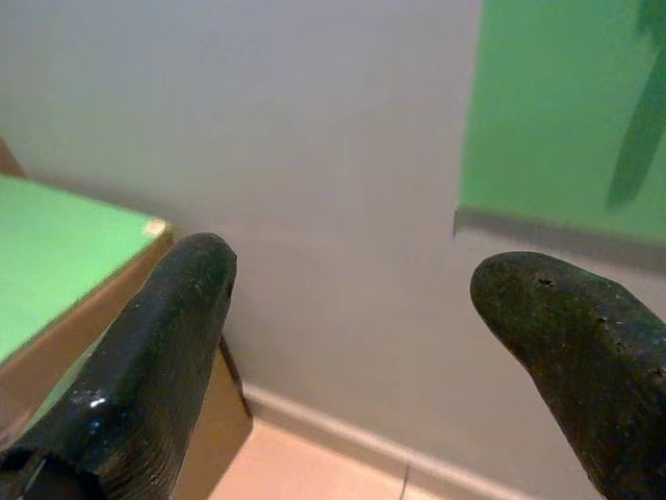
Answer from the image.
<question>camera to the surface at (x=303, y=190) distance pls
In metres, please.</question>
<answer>It's roughly 0.42 metres from the lens.</answer>
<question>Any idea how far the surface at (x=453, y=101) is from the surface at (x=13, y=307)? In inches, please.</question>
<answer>17 inches</answer>
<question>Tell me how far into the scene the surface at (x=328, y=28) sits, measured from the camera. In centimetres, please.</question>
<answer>Looks like 31 centimetres.</answer>
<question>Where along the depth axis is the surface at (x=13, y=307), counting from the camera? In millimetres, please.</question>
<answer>It's 406 millimetres away.</answer>
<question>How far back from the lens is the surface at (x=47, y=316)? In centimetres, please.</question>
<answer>Roughly 41 centimetres from the viewpoint.</answer>
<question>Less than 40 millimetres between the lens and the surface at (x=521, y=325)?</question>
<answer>nope</answer>
